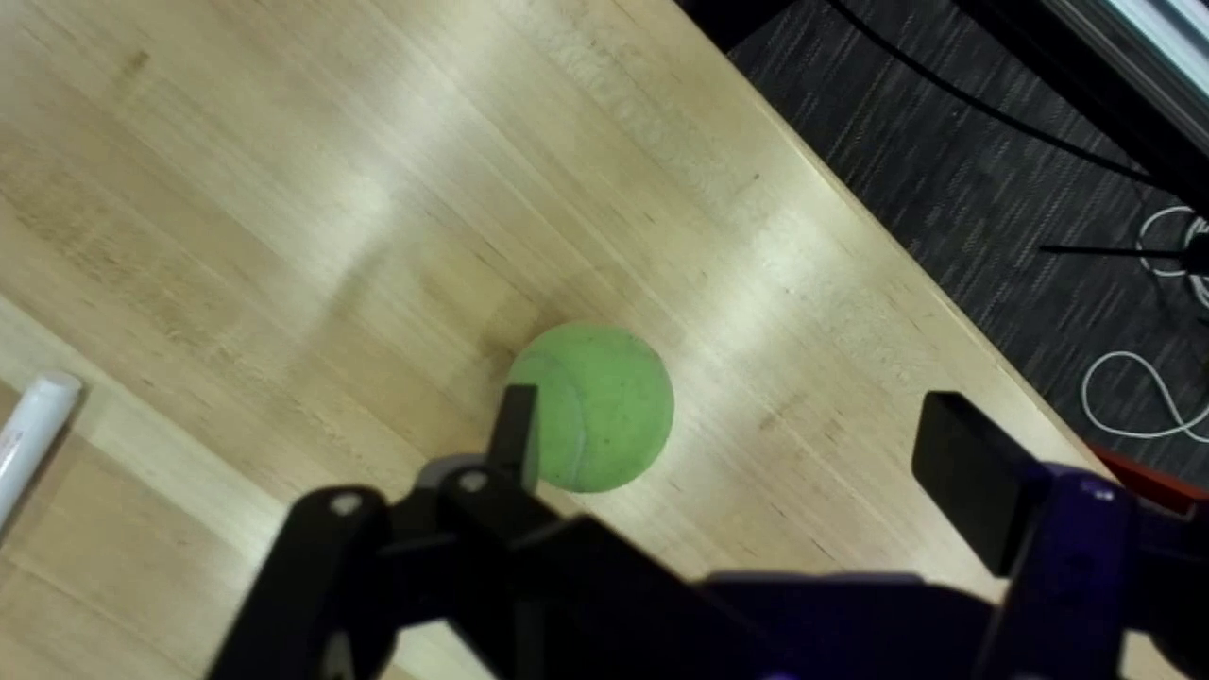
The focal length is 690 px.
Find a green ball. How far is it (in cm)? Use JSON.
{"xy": [593, 369], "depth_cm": 23.7}
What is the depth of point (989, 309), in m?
1.439
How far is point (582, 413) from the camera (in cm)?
23.4
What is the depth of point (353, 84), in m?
0.263
